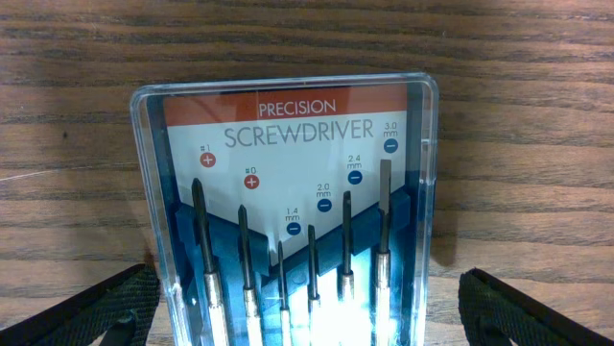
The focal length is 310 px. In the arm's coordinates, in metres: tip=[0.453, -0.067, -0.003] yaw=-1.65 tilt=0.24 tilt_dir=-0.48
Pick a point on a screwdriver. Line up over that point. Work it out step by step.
Screwdriver: at (212, 273)
Going straight down, the gripper lands at: (307, 283)
Offset right in the image ≈ -0.027 m
Offset up in the image ≈ 0.007 m
Image right, in the arm's axes = (cos(yaw), sin(yaw)) = (cos(-1.65), sin(-1.65)) = (-0.079, -0.997)
Image up, in the arm's axes = (-sin(yaw), cos(yaw)) = (0.997, -0.079)
Move = offset right * image right + offset up * image up = -0.027 * (-0.079, -0.997) + 0.007 * (0.997, -0.079) = (0.009, 0.026) m
New position = tip + move = (0.453, -0.067) + (0.009, 0.026) = (0.462, -0.041) m
Length of the move = sqrt(0.009^2 + 0.026^2) = 0.028 m
Already lined up (within 0.02 m)? 0.028 >= 0.02, so no
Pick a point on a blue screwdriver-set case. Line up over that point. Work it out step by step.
Blue screwdriver-set case: at (289, 160)
Going straight down, the gripper lands at: (307, 283)
Offset right in the image ≈ -0.005 m
Offset up in the image ≈ 0.039 m
Image right, in the arm's axes = (cos(yaw), sin(yaw)) = (cos(-1.65), sin(-1.65)) = (-0.079, -0.997)
Image up, in the arm's axes = (-sin(yaw), cos(yaw)) = (0.997, -0.079)
Move = offset right * image right + offset up * image up = -0.005 * (-0.079, -0.997) + 0.039 * (0.997, -0.079) = (0.039, 0.002) m
New position = tip + move = (0.453, -0.067) + (0.039, 0.002) = (0.492, -0.065) m
Length of the move = sqrt(0.039^2 + 0.002^2) = 0.039 m
Already lined up (within 0.02 m)? 0.039 >= 0.02, so no
